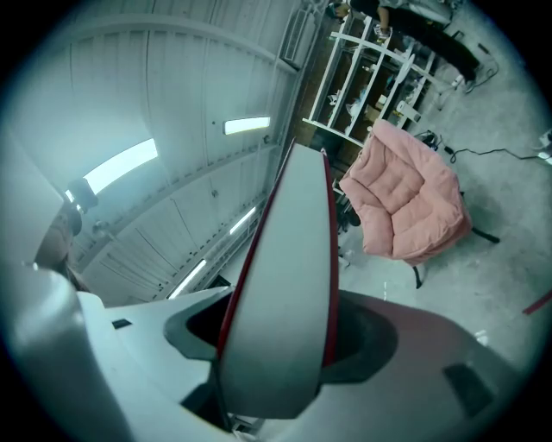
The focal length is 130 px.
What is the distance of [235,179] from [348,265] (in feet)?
9.719

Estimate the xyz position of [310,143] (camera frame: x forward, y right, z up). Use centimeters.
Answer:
(280.2, 78.0, 194.2)

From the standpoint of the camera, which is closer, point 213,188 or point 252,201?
point 213,188

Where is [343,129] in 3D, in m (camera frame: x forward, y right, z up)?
(2.265, 1.417, 2.050)

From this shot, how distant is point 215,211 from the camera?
9.469 feet

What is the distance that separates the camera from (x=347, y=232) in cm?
263.2

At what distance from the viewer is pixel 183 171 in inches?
64.49

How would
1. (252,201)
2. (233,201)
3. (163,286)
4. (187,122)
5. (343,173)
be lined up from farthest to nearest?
(252,201)
(233,201)
(343,173)
(163,286)
(187,122)

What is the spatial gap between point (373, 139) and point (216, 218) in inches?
128.51

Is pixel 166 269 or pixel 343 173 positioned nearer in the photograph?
pixel 166 269

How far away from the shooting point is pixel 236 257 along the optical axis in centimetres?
479.3

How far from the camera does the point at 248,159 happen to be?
9.712 feet

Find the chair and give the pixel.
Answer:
(409, 199)

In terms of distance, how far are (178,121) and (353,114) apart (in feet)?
9.458

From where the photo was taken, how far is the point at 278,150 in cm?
353.2

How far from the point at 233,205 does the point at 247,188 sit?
2.289ft

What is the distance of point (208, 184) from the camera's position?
225.7 centimetres

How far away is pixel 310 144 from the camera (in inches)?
109.70
